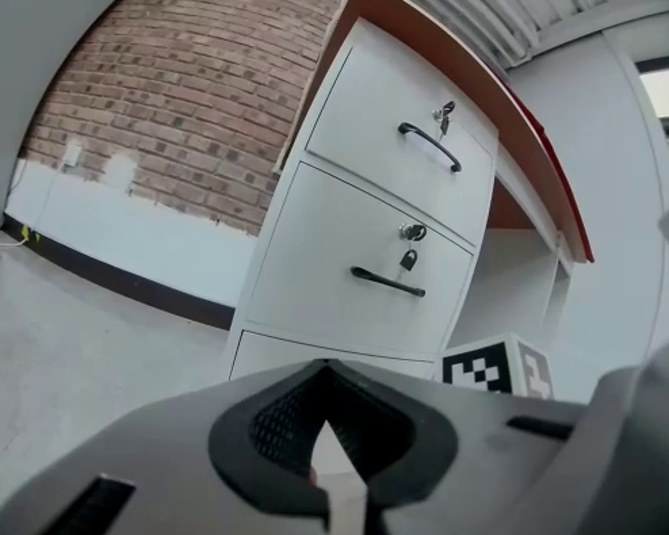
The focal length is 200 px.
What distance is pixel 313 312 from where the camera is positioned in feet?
0.733

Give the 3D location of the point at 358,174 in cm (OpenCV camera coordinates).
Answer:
(2.7, -10.4, 21.4)

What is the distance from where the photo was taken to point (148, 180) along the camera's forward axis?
21.43 inches

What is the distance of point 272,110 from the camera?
65.6 cm

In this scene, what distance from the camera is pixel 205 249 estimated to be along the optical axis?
647 millimetres

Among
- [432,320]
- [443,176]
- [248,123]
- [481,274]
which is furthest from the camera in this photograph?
[481,274]

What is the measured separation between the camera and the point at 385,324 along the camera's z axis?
0.859ft

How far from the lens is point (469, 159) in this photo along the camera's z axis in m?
0.272

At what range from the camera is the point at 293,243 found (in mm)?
203

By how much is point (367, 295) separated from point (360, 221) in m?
0.089

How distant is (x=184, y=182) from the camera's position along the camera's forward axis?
59.8cm

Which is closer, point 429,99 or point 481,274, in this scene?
point 429,99

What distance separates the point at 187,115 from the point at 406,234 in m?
0.884

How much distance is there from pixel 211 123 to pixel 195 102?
12.6cm

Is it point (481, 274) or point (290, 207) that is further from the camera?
point (481, 274)

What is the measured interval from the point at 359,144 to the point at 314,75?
278mm

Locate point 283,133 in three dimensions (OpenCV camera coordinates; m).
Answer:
(-0.192, -0.521, 0.688)

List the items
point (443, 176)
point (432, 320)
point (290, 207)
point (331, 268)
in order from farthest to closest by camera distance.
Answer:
point (432, 320) → point (443, 176) → point (331, 268) → point (290, 207)

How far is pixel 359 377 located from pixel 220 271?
0.713 m

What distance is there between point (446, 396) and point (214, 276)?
753mm

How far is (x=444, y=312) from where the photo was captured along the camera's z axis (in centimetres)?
30.0

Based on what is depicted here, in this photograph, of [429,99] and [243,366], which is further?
[429,99]

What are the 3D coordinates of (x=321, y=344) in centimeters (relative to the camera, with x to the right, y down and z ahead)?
(-1.5, 9.2, 23.4)
